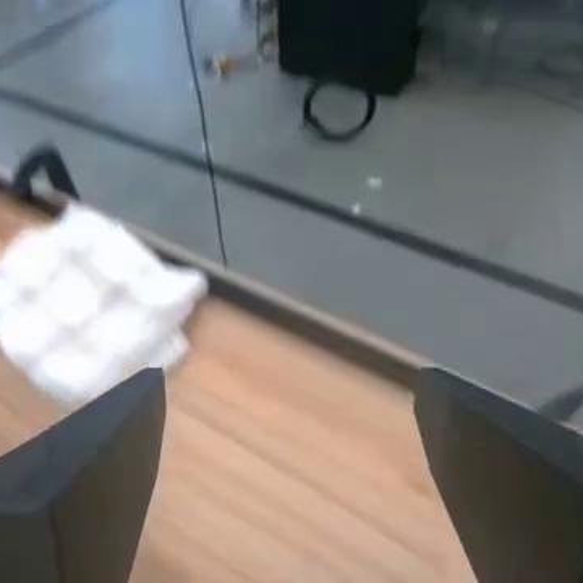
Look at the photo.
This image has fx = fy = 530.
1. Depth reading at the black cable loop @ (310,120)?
That's 218.3 cm.
